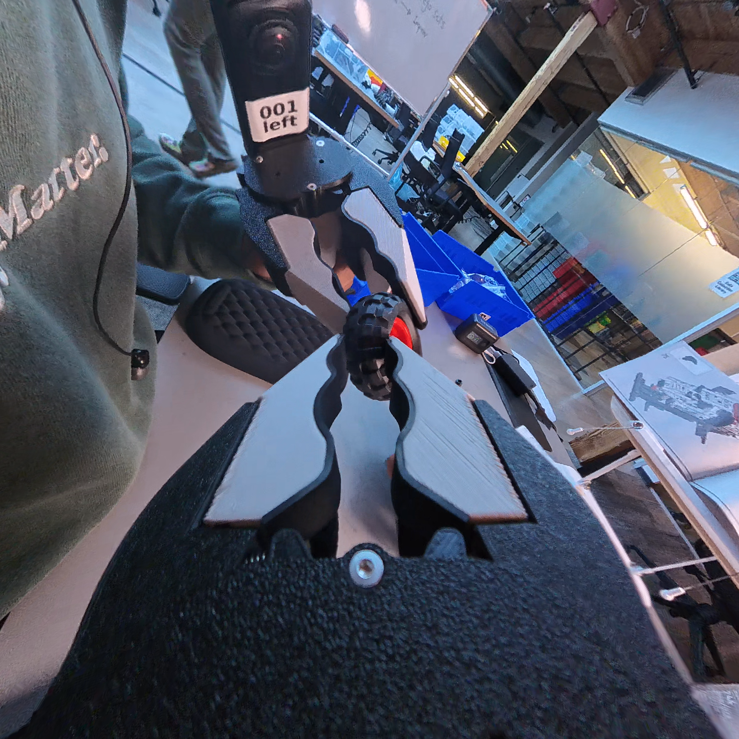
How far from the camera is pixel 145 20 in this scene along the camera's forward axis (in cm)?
272.9

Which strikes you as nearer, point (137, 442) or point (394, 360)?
point (394, 360)

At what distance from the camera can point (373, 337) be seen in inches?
5.72

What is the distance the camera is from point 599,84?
4963 mm

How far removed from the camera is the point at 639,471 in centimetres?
316.5

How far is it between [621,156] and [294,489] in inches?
261.89

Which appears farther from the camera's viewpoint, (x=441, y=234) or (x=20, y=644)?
(x=441, y=234)

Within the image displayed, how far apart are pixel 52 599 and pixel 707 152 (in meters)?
5.591

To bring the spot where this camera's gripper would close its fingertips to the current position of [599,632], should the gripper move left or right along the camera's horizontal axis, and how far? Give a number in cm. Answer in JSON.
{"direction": "right", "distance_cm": 3.4}

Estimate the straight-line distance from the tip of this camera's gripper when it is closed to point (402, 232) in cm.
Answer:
8.1

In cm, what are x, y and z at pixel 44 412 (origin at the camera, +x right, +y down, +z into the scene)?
(-12.9, 1.7, 12.3)

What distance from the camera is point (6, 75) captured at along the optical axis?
0.093 m

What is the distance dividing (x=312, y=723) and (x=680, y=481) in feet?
1.864

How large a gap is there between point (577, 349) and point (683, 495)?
4802mm

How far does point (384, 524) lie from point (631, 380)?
1.577 ft

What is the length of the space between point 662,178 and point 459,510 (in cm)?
606.4

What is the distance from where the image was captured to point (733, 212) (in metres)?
3.392

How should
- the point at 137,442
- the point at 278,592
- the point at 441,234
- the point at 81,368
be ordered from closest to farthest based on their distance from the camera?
the point at 278,592, the point at 81,368, the point at 137,442, the point at 441,234

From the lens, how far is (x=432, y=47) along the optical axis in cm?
188.9

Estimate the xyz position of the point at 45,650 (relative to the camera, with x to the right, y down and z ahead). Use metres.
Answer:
(-0.159, 0.138, 0.153)

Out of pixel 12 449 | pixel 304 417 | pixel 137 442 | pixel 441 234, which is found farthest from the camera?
pixel 441 234

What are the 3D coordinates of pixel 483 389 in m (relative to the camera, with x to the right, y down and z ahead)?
(0.228, 0.040, 0.621)

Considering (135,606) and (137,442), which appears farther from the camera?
(137,442)

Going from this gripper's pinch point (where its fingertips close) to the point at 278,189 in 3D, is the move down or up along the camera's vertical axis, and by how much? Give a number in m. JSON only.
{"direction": "up", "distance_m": 0.098}

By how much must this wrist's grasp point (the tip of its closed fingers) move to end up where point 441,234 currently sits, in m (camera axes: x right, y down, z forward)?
(0.187, -0.335, 0.653)

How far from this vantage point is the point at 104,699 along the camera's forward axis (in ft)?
0.128

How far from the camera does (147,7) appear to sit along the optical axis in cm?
292.2
